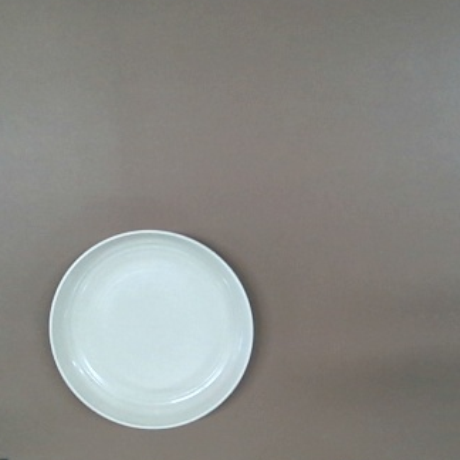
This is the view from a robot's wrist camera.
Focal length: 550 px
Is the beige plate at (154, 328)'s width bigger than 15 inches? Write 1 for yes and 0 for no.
0

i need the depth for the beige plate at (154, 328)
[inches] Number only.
21.9

